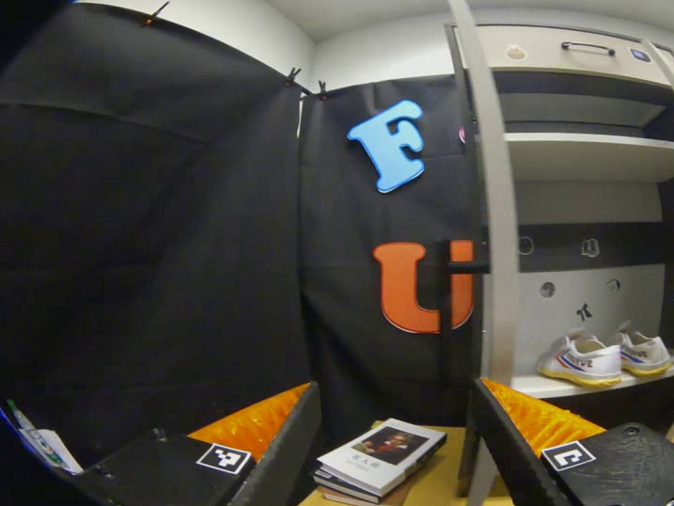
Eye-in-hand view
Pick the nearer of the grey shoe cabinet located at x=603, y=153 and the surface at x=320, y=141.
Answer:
the grey shoe cabinet located at x=603, y=153
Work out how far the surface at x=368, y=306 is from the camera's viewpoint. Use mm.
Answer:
approximately 848 millimeters
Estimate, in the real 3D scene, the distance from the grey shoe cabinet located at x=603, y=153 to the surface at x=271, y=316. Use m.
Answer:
approximately 0.869 meters
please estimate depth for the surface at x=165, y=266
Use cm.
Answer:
approximately 60.6 centimeters
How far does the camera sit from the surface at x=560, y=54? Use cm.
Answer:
approximately 27.7 centimeters
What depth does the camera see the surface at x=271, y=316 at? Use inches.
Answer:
approximately 31.6 inches
